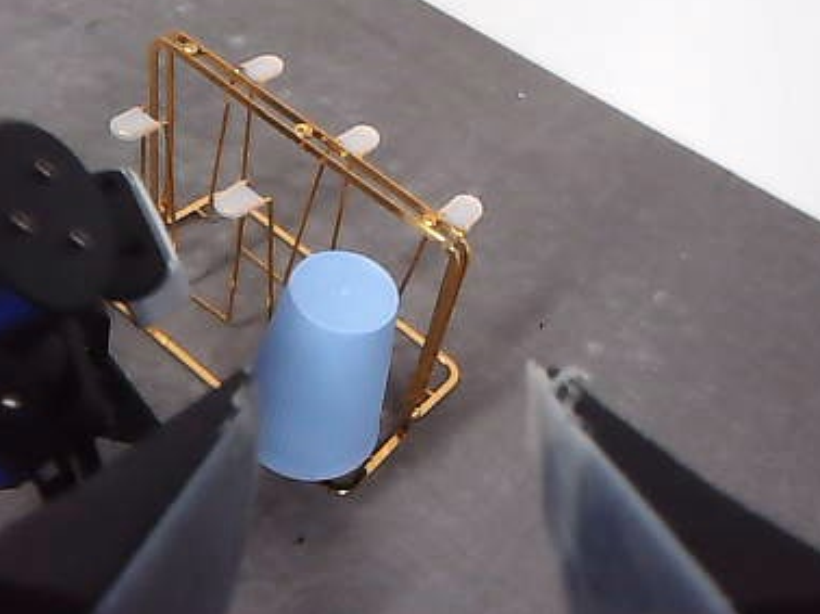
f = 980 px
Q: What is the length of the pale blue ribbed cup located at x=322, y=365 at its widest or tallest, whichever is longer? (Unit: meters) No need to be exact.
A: It comes to about 0.12 meters.
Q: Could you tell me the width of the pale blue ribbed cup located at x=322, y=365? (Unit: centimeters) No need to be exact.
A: Close to 7 centimeters.
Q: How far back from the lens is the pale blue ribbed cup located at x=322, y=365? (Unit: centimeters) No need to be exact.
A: That's 48 centimeters.
